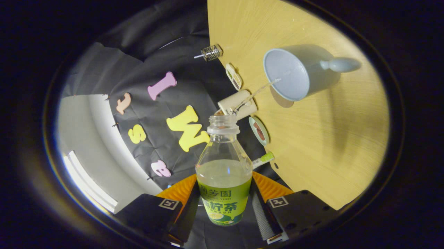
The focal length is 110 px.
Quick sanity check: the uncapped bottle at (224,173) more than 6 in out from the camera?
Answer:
No.
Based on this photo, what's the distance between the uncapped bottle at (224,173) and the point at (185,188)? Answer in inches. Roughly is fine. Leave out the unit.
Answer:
2
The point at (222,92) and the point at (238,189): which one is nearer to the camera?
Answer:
point at (238,189)
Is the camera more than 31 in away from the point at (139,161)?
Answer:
Yes.
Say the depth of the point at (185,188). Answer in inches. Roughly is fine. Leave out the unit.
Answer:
4
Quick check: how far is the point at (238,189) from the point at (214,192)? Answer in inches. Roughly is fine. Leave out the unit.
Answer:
1
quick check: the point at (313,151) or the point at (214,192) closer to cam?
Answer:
point at (214,192)
